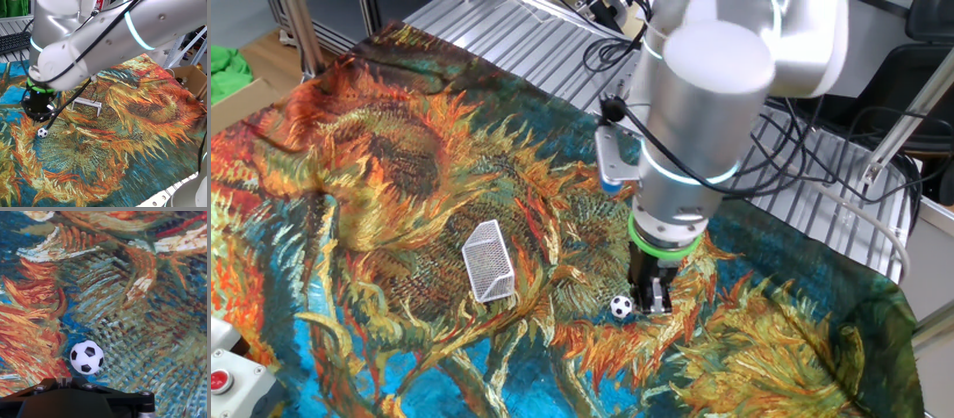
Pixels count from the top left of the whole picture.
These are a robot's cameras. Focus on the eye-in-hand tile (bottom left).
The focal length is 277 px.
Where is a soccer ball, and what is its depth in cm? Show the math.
Position in the image: (87, 357)
Edges: (75, 345), (98, 369)
Span in pixels = √((98 - 75)² + (369 - 345)²) = 33 px
Real span ≈ 3.4 cm
Distance from the camera = focal length · real span / span in pixels = 277 · 3.4 / 33 = 28.5 cm
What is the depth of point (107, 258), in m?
0.303
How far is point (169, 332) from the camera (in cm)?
30.9
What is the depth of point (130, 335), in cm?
31.0
